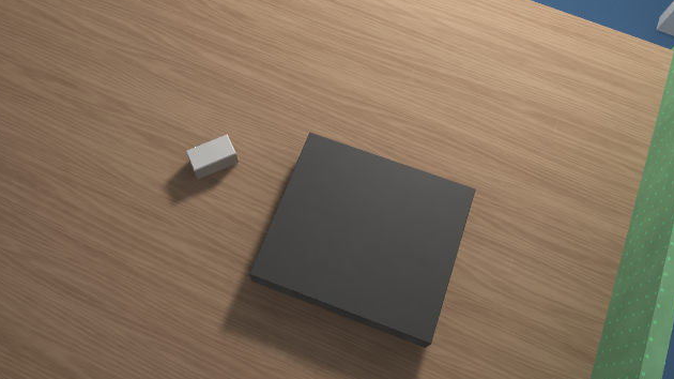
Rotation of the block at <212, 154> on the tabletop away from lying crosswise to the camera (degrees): 26
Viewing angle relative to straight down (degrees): 21
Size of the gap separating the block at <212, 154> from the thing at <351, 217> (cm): 8
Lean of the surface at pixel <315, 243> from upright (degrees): 90
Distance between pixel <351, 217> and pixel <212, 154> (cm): 19
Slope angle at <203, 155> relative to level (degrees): 0
